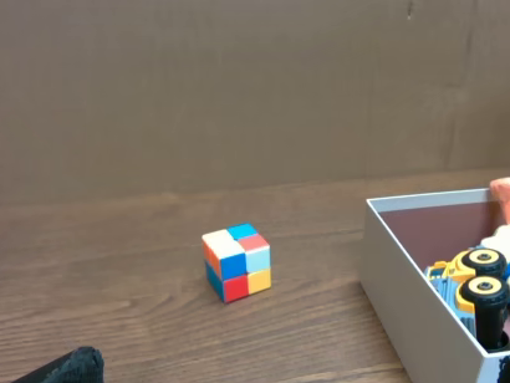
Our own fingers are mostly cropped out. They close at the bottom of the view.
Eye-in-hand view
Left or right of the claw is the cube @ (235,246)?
Left
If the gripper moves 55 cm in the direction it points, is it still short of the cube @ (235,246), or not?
No
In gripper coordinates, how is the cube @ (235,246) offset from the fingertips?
6.1 cm to the left, 10.9 cm down, 25.5 cm forward
